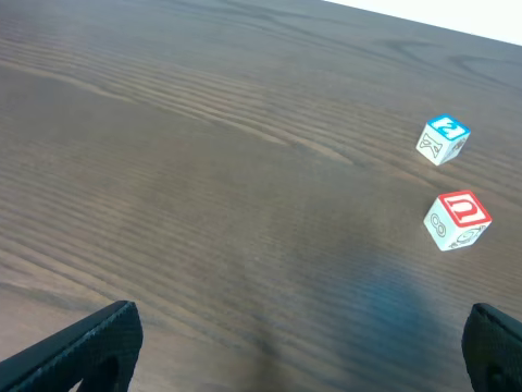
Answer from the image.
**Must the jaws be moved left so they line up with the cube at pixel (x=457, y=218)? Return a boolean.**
false

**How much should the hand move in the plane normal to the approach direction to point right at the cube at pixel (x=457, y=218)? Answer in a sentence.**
Shift 11.1 cm to the right and 4.9 cm down.

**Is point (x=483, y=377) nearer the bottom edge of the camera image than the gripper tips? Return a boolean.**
True.

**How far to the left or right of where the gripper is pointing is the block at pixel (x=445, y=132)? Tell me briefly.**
Roughly 12.8 cm to the right.

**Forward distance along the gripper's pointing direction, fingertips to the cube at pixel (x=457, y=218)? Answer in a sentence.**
The cube at pixel (x=457, y=218) is 14.3 cm ahead.

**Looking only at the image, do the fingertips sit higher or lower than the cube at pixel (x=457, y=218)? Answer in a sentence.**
The fingertips are lower in the image.

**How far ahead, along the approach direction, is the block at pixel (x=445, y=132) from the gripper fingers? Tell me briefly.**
Still 23.2 cm.

